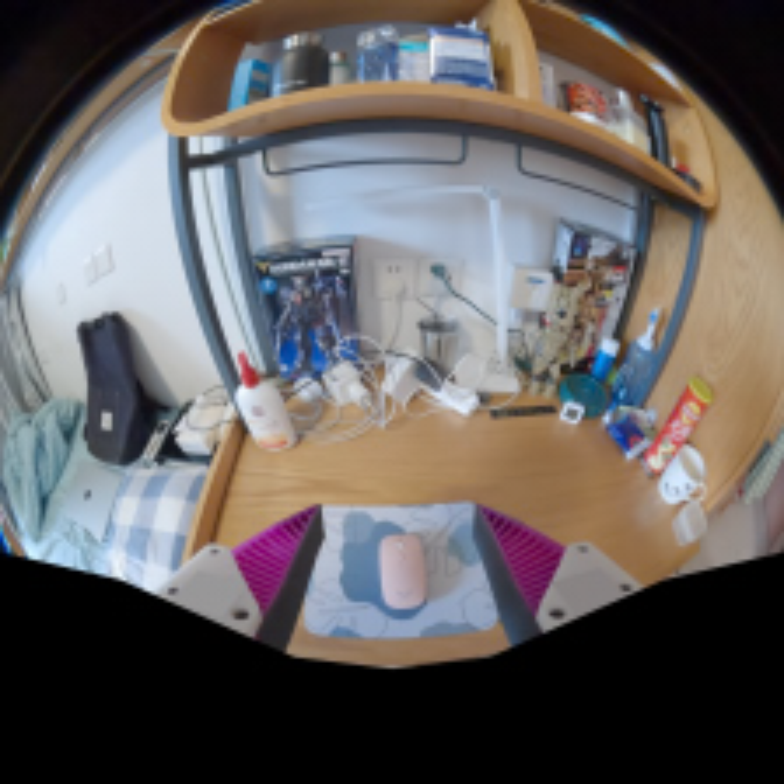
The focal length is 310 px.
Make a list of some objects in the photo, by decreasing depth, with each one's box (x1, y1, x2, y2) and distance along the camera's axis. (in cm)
- white power strip: [140, 420, 175, 469]; 67.0 cm
- white desk lamp: [304, 186, 518, 392]; 66.0 cm
- silver metal cup: [416, 318, 458, 378]; 60.7 cm
- clear blue bottle: [609, 308, 662, 413]; 55.4 cm
- blue robot model box: [256, 238, 357, 382]; 54.0 cm
- white bottle with red nozzle: [234, 354, 298, 452]; 46.8 cm
- pink computer mouse: [378, 532, 427, 609]; 35.5 cm
- blue mouse pad: [304, 504, 497, 637]; 34.9 cm

